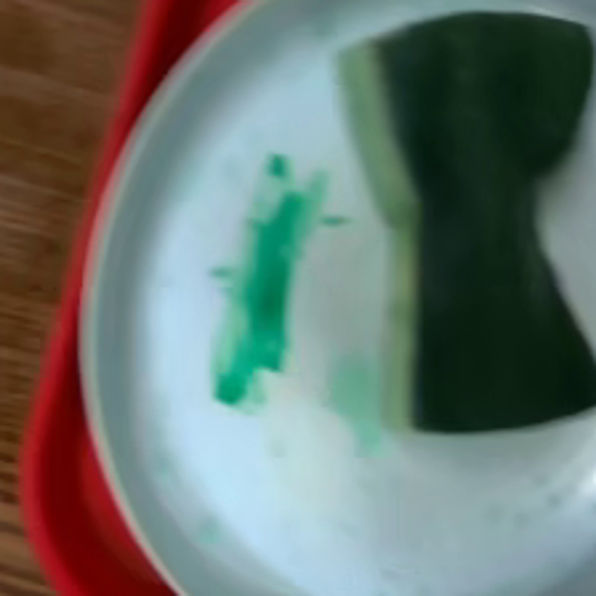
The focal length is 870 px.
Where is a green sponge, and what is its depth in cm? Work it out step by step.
Pixel: (469, 83)
Edge pixels: (459, 17), (526, 424)
Apparent span = √((526 − 459)² + (424 − 17)²) = 412 px
Physical span ≈ 8.5 cm
Depth = focal length × physical span ÷ apparent span = 870 × 8.5 ÷ 412 = 17.9 cm
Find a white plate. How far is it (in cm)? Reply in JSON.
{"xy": [427, 568], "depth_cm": 23.1}
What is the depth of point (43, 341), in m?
0.21
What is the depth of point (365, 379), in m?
0.22
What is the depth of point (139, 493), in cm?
20.3
